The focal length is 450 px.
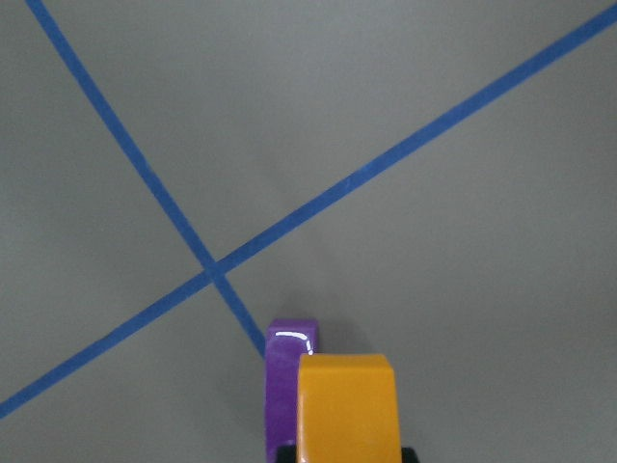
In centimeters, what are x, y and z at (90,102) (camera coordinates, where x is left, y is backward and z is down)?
(15.1, -30.7, -8.8)

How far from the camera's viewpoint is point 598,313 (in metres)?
0.277

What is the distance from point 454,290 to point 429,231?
4.1 centimetres

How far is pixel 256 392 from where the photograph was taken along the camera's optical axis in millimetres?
308

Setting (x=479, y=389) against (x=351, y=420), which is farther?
(x=479, y=389)

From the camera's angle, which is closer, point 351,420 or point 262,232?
point 351,420

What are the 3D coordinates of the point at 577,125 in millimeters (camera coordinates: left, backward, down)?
(-163, -270, -63)

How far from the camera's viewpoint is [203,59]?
295 mm

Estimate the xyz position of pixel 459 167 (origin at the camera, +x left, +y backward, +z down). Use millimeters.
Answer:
(-94, -281, -39)

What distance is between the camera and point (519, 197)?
0.910 feet

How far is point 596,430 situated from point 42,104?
16.85 inches

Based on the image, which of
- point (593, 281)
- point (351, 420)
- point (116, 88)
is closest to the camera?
point (351, 420)

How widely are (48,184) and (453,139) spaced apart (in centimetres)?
27.8

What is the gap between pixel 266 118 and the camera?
293mm

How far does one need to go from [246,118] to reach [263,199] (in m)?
0.055

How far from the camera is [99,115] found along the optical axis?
0.307 meters

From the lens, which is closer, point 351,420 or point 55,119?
point 351,420

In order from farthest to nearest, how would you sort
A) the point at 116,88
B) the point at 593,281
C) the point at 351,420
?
1. the point at 116,88
2. the point at 593,281
3. the point at 351,420

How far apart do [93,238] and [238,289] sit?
11.0cm

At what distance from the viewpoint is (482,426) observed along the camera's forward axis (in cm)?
29.0

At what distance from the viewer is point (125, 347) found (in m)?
0.318

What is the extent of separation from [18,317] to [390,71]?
31.5 centimetres

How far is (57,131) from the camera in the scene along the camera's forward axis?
311 mm
